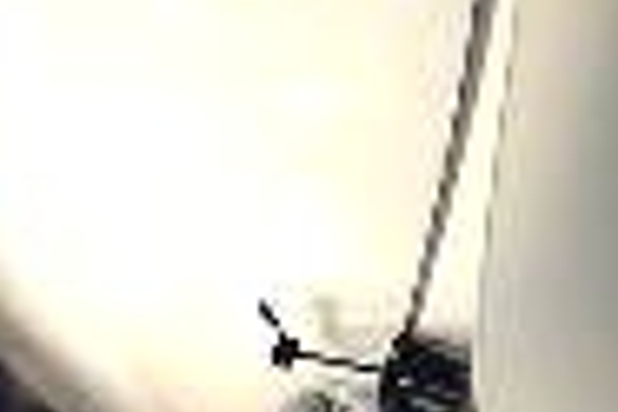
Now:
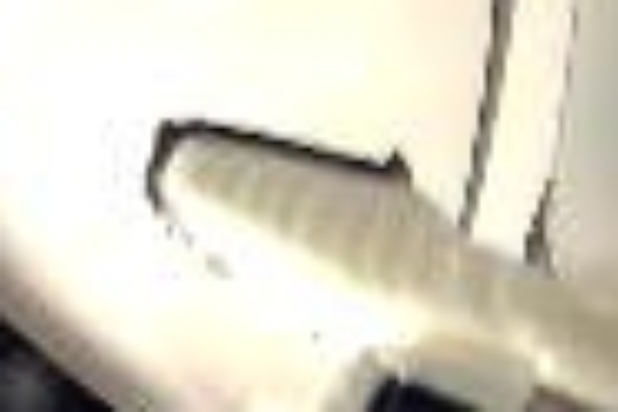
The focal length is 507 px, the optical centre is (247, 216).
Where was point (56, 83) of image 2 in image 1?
[36, 94]
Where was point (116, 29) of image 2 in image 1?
[99, 47]
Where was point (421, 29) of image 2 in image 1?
[395, 68]
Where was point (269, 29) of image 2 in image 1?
[248, 58]
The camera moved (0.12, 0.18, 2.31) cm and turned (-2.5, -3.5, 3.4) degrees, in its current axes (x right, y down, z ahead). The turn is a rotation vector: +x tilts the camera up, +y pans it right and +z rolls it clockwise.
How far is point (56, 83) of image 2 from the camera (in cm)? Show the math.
Match in image 1: (36, 94)
Lens distortion: too large to triangulate
Depth ≈ 122.1 cm
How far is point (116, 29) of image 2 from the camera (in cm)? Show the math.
Match in image 1: (99, 47)
Lens distortion: too large to triangulate
Depth ≈ 101.0 cm
